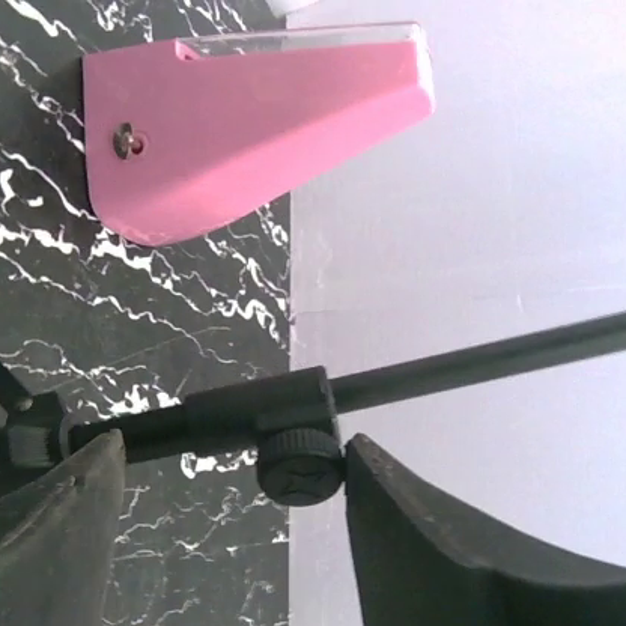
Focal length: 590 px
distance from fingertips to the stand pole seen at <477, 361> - 72 millimeters
